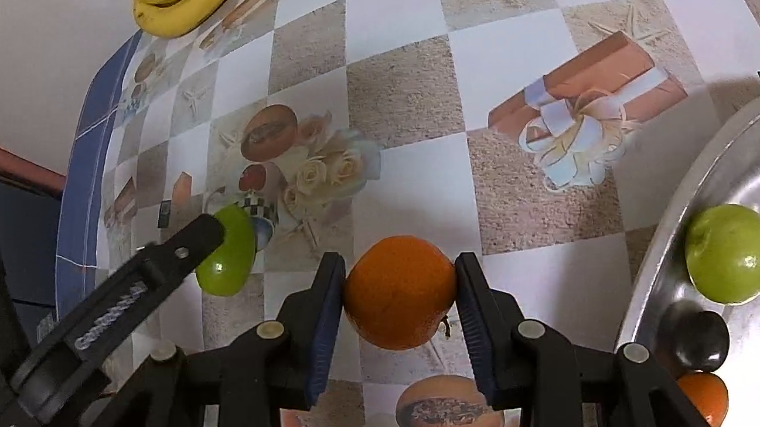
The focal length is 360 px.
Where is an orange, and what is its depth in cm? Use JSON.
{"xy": [398, 293], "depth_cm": 10.4}
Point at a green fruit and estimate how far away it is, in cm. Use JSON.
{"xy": [222, 271], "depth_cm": 18.7}
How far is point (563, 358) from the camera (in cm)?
6.5
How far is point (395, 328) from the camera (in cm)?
10.4
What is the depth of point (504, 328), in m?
0.080
